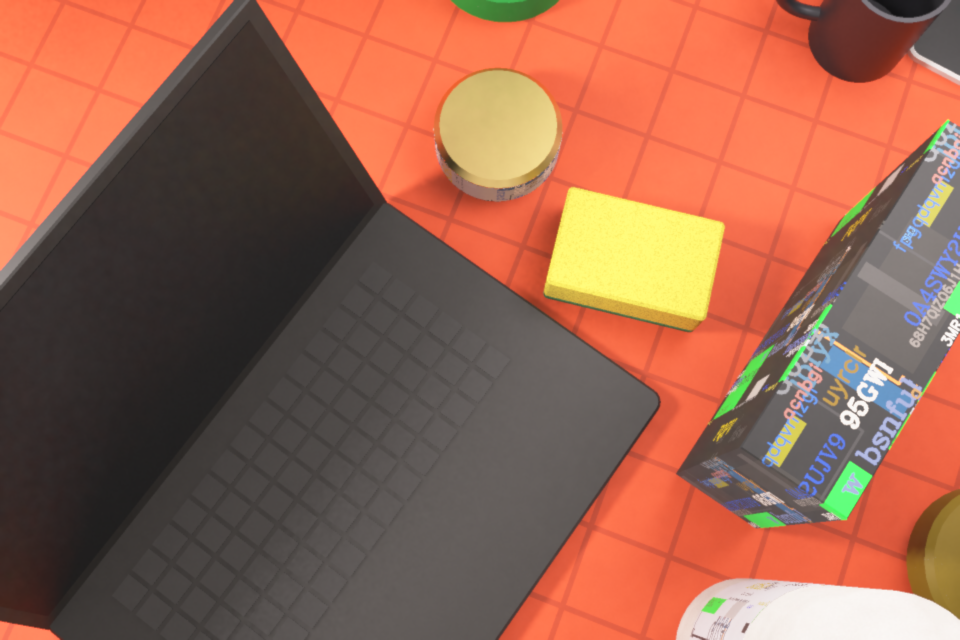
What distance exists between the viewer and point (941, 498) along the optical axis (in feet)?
2.147

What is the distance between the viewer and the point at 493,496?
652 millimetres

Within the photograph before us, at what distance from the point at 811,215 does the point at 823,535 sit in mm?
212

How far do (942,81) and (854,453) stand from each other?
35.3 cm

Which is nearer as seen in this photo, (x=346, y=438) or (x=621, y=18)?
(x=346, y=438)

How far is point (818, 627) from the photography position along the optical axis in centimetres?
41.9

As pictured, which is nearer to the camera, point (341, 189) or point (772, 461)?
point (772, 461)

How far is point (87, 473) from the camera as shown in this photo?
1.933 feet

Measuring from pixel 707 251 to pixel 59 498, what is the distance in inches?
16.21

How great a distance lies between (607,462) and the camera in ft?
2.154

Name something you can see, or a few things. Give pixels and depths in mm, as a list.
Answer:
- box (843,354): 513 mm
- can (497,134): 681 mm

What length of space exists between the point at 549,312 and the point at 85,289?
0.977 feet

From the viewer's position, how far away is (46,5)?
0.739m

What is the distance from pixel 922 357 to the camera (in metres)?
0.513

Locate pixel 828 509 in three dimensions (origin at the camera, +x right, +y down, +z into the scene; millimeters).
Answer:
(168, 91, 501)

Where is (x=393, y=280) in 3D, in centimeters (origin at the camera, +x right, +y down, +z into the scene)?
(-5.7, -2.6, 68.2)

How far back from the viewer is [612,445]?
65.9 centimetres

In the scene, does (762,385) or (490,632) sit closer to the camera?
(762,385)
